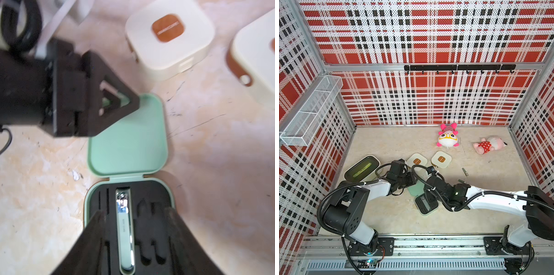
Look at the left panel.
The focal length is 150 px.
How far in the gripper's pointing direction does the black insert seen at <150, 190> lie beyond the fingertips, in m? 0.08 m.
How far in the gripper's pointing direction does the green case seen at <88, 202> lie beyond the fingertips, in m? 0.08 m.
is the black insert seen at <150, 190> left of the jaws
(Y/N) N.
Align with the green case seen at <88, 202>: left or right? Left.
